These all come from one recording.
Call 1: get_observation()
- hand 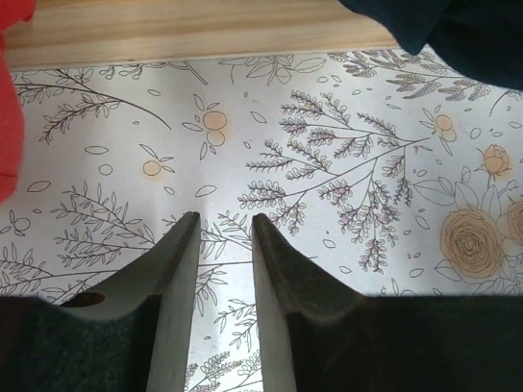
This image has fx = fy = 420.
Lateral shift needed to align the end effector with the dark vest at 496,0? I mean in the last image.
6.0cm right.
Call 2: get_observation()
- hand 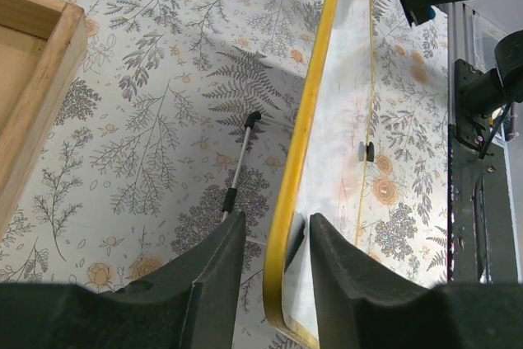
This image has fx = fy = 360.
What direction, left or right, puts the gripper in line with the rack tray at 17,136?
Left.
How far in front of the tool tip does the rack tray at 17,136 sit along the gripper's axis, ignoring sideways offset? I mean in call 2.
11.5cm.
